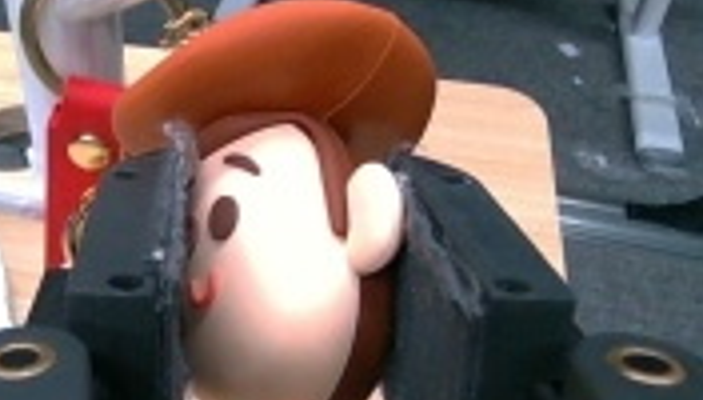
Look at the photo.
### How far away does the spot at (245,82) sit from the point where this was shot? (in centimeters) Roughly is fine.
The camera is 10 cm from the spot at (245,82).

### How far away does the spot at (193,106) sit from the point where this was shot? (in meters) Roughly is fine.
The spot at (193,106) sits about 0.11 m away.

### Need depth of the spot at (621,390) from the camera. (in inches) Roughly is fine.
The depth is 3 in.

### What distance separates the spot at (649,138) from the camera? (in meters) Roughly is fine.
The depth is 1.39 m.

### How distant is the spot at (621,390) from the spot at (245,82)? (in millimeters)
Around 55 mm.

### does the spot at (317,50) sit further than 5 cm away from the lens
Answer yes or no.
Yes.

